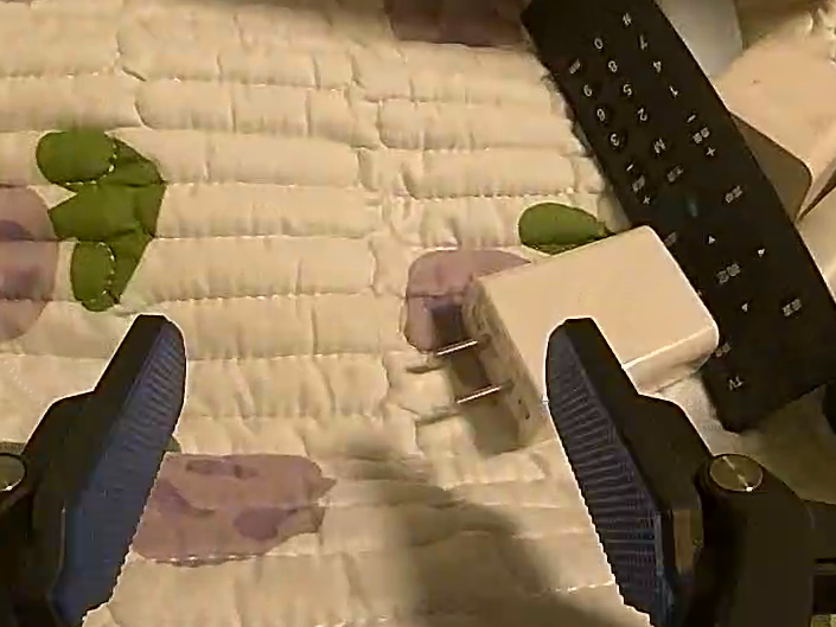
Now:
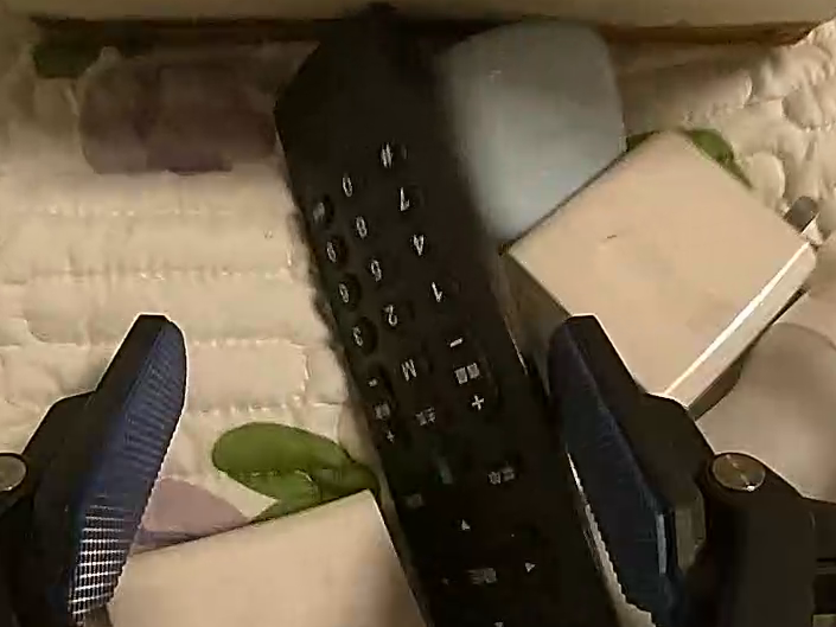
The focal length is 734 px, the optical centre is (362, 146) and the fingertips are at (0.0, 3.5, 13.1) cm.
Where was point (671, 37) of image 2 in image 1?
out of view
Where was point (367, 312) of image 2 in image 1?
[620, 121]
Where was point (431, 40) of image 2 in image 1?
out of view
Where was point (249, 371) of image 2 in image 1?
[538, 171]
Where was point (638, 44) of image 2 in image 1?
out of view
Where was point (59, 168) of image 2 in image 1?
[379, 35]
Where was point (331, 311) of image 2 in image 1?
[584, 134]
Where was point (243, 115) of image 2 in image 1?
[498, 18]
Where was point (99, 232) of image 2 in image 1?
[426, 73]
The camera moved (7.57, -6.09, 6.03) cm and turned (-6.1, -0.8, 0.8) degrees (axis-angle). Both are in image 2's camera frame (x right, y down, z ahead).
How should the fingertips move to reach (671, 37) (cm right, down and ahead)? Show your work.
In image 1: out of view, so can't triangulate
Depth by eye ≈ 17.1 cm
Right of the camera ≈ 7.8 cm
Down from the camera ≈ -2.7 cm
From the fingertips = (right, down, depth) - fingertips = (7.8, -2.7, 17.1) - (0.0, 3.5, 13.1) = (7.8, -6.2, 4.0) cm
Is that point where the fingertips would close? no
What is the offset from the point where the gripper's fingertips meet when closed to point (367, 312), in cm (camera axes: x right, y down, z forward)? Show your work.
In image 1: (620, 121)
Lens distortion: small
Without the rotation = (620, 121) rotated by (6.1, 0.8, -0.8) degrees = (633, 38)
Disparity in y = 38 - 312 = -274 px
Pixels from centre = 38 - 146 = -108 px
Depth = (focal length * move down - pixels from centre * move ahead) / disparity = (734 * (-6.09) - (-108) * 6.03) / (-274) = (-4470.06 - (-651.24)) / (-274) = -3818.82 / (-274) = 13.9 cm
Right of the camera = (x - centre x) * depth / focal length = (367 - 362) * 13.9 / 734 = 0.1 cm
Down from the camera = (y - centre y) * depth / focal length = (312 - 146) * 13.9 / 734 = 3.1 cm
From the fingertips = (right, down, depth) - fingertips = (0.1, 3.1, 13.9) - (0.0, 3.5, 13.1) = (0.1, -0.4, 0.8) cm
Is that point where the fingertips would close? maybe
